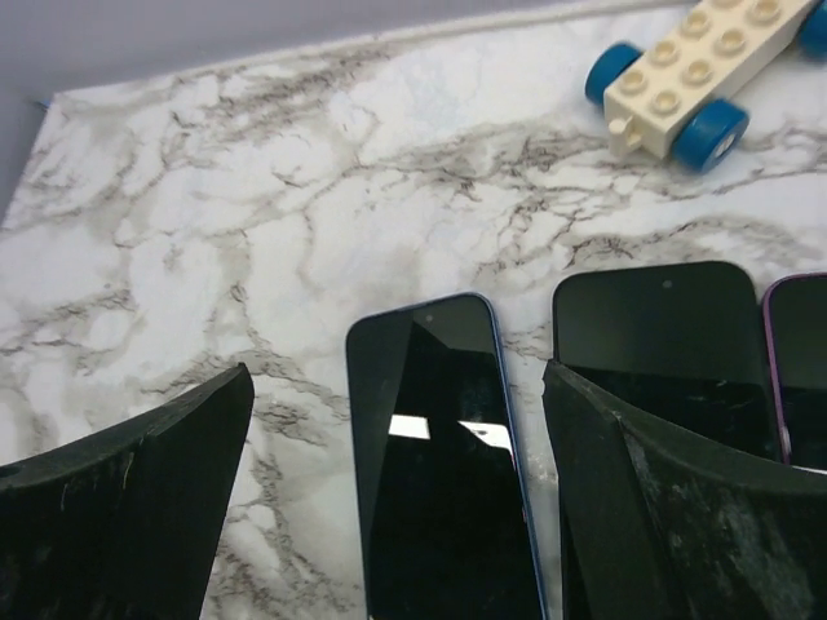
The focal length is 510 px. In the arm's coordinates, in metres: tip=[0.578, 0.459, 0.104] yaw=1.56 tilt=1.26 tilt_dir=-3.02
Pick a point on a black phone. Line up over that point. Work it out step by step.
Black phone: at (658, 328)
Where the gripper would land: (464, 414)
Offset right in the picture ≈ 0.078 m
Offset up in the picture ≈ 0.027 m
Picture right, in the arm's axes = (cos(yaw), sin(yaw)) = (cos(1.56), sin(1.56)) = (0.011, 1.000)
Picture up, in the arm's axes = (-sin(yaw), cos(yaw)) = (-1.000, 0.011)
Move = offset right * picture right + offset up * picture up = 0.078 * (0.011, 1.000) + 0.027 * (-1.000, 0.011) = (-0.026, 0.078) m
Goal = tip + move = (0.578, 0.459) + (-0.026, 0.078) = (0.552, 0.537) m
Distance to move = sqrt((-0.026)^2 + 0.078^2) = 0.082 m
Lined up before moving (within 0.02 m)? 0.082 >= 0.02, so no
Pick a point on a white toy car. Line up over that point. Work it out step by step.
White toy car: at (698, 63)
Where the gripper would land: (464, 414)
Offset right in the picture ≈ 0.106 m
Offset up in the picture ≈ 0.120 m
Picture right, in the arm's axes = (cos(yaw), sin(yaw)) = (cos(1.56), sin(1.56)) = (0.011, 1.000)
Picture up, in the arm's axes = (-sin(yaw), cos(yaw)) = (-1.000, 0.011)
Move = offset right * picture right + offset up * picture up = 0.106 * (0.011, 1.000) + 0.120 * (-1.000, 0.011) = (-0.119, 0.107) m
Goal = tip + move = (0.578, 0.459) + (-0.119, 0.107) = (0.459, 0.566) m
Distance to move = sqrt((-0.119)^2 + 0.107^2) = 0.160 m
Lined up before moving (within 0.02 m)? 0.160 >= 0.02, so no
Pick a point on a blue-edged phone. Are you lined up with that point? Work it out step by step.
Blue-edged phone: at (441, 479)
Where the gripper would land: (464, 414)
Offset right in the picture ≈ -0.011 m
Offset up in the picture ≈ -0.024 m
Picture right, in the arm's axes = (cos(yaw), sin(yaw)) = (cos(1.56), sin(1.56)) = (0.011, 1.000)
Picture up, in the arm's axes = (-sin(yaw), cos(yaw)) = (-1.000, 0.011)
Move = offset right * picture right + offset up * picture up = -0.011 * (0.011, 1.000) + (-0.024) * (-1.000, 0.011) = (0.024, -0.011) m
Goal = tip + move = (0.578, 0.459) + (0.024, -0.011) = (0.602, 0.448) m
Distance to move = sqrt(0.024^2 + (-0.011)^2) = 0.026 m
Lined up (within 0.02 m)? 0.026 >= 0.02, so no
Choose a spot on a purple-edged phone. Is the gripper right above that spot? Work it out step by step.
Purple-edged phone: at (803, 362)
Where the gripper would land: (464, 414)
Offset right in the picture ≈ 0.120 m
Offset up in the picture ≈ 0.009 m
Picture right, in the arm's axes = (cos(yaw), sin(yaw)) = (cos(1.56), sin(1.56)) = (0.011, 1.000)
Picture up, in the arm's axes = (-sin(yaw), cos(yaw)) = (-1.000, 0.011)
Move = offset right * picture right + offset up * picture up = 0.120 * (0.011, 1.000) + 0.009 * (-1.000, 0.011) = (-0.008, 0.120) m
Goal = tip + move = (0.578, 0.459) + (-0.008, 0.120) = (0.570, 0.579) m
Distance to move = sqrt((-0.008)^2 + 0.120^2) = 0.120 m
Lined up (within 0.02 m)? 0.120 >= 0.02, so no
